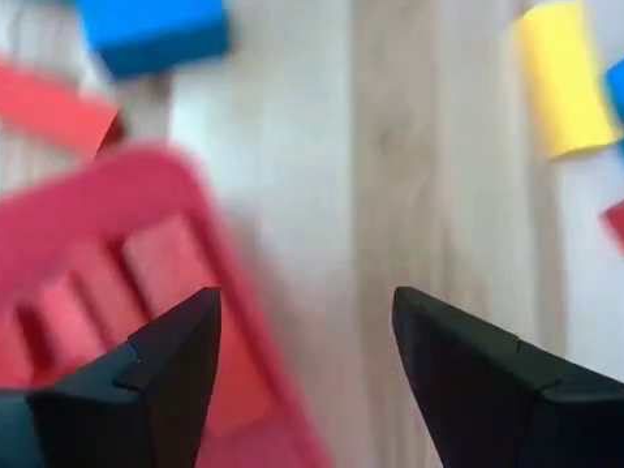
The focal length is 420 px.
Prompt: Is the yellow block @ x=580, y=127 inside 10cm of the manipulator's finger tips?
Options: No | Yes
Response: No

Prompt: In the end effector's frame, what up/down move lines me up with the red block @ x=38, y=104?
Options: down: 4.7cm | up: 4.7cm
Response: up: 4.7cm

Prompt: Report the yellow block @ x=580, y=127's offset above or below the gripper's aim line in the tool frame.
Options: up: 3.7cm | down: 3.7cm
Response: up: 3.7cm

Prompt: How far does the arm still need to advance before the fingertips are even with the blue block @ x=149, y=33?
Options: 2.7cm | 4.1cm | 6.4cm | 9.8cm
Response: 9.8cm

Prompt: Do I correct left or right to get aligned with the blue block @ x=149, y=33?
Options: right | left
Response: left

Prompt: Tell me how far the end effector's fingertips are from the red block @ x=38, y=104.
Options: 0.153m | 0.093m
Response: 0.153m

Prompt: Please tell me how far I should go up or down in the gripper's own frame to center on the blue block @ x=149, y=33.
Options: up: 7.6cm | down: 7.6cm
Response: up: 7.6cm

